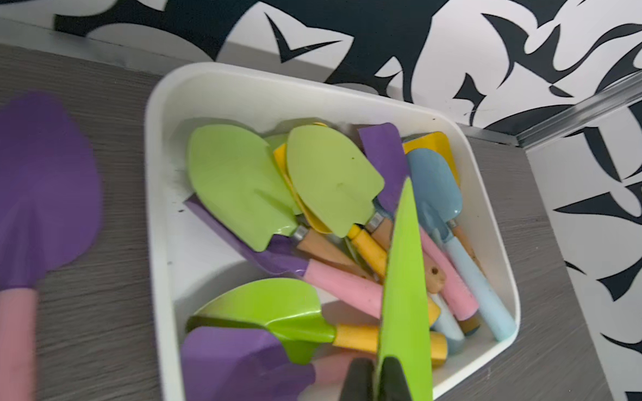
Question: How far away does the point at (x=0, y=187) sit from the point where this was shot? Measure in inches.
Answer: 9.2 inches

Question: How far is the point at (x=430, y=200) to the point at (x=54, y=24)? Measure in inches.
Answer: 13.7 inches

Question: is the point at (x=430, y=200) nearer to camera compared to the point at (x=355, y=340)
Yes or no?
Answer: no

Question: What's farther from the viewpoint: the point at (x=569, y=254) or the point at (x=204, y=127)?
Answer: the point at (x=569, y=254)

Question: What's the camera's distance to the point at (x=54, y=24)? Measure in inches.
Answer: 12.0 inches

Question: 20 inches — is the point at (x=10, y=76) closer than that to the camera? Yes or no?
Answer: yes

